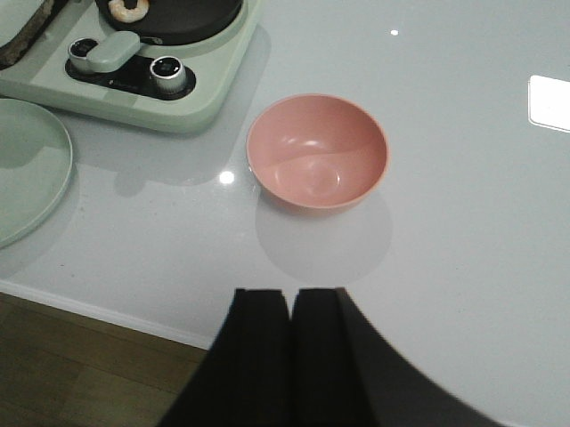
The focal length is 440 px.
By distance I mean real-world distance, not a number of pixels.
A straight line from pixel (101, 65) to pixel (519, 146) would be 43.8 cm long.
Looking through the camera, pixel (46, 132) is about 46.2 cm away.
Pixel (492, 272) lies at a distance from pixel (24, 273) of about 42.7 cm.
In camera coordinates, pixel (214, 350) has a depth of 8.6 cm.
The vector from pixel (214, 350) to pixel (434, 366) has a length of 33.3 cm.
Relative to the camera, pixel (24, 273) sits at a depth of 39.7 cm.
